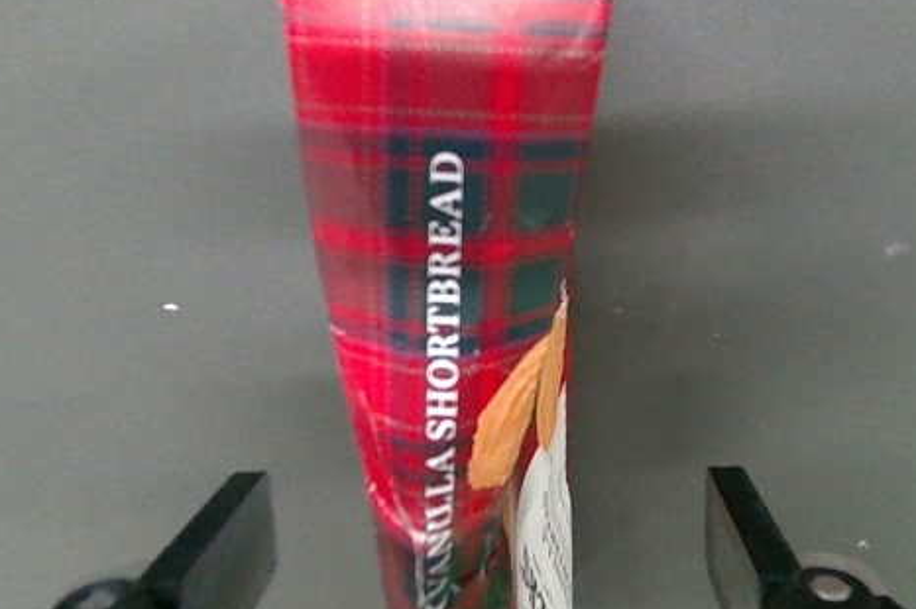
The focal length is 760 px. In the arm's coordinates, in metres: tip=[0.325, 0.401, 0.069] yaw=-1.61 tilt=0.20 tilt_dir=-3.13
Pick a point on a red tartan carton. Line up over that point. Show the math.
Red tartan carton: at (445, 46)
Spot straight below the gripper: (483, 478)
Offset right in the image ≈ 0.000 m
Offset up in the image ≈ 0.095 m
Image right, in the arm's axes = (cos(yaw), sin(yaw)) = (cos(-1.61), sin(-1.61)) = (-0.039, -0.999)
Image up, in the arm's axes = (-sin(yaw), cos(yaw)) = (0.999, -0.039)
Move = offset right × image right + offset up × image up = 0.000 × (-0.039, -0.999) + 0.095 × (0.999, -0.039) = (0.095, -0.004) m
New position = tip + move = (0.325, 0.401) + (0.095, -0.004) = (0.420, 0.397) m
Distance to move = √(0.095² + (-0.004)²) = 0.095 m
Already lined up (within 0.02 m)? 0.095 ≥ 0.02, so no
